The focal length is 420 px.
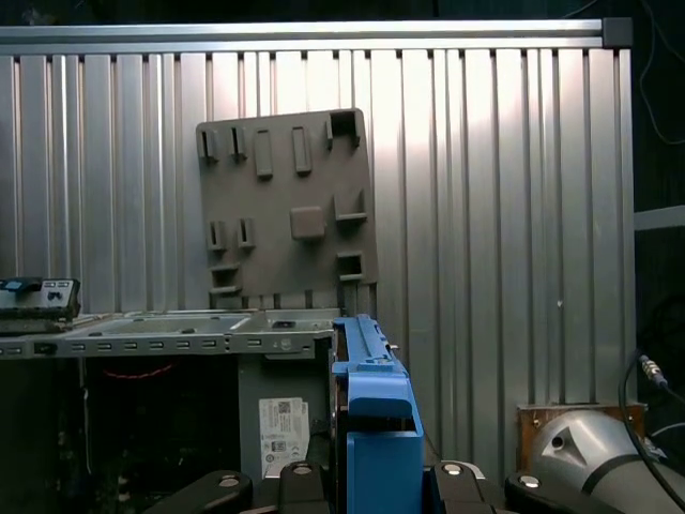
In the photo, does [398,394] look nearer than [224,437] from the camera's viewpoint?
Yes

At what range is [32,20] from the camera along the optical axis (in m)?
1.339

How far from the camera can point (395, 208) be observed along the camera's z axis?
530 mm

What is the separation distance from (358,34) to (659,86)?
53.21 inches

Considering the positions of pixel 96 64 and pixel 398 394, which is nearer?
pixel 398 394

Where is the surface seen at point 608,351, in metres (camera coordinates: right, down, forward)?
(0.338, 0.114, 0.535)

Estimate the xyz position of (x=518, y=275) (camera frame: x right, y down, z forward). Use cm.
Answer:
(22.1, 1.7, 53.3)

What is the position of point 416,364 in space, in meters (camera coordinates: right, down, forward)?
(0.092, 0.128, 0.530)

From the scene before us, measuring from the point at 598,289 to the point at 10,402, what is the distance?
68.5 cm

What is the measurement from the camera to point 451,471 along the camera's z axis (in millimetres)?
108

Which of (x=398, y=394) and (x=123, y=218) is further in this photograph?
(x=123, y=218)

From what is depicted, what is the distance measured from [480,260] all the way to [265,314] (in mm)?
274

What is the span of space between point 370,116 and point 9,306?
434mm

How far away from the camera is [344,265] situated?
49.6 centimetres

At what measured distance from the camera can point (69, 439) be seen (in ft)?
1.648

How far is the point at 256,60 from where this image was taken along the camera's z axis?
0.527 meters

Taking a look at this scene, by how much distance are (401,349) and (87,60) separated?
1.747 ft

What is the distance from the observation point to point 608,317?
535 millimetres

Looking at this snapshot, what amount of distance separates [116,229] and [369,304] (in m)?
0.329

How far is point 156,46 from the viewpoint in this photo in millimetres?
522

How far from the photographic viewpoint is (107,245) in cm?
52.3
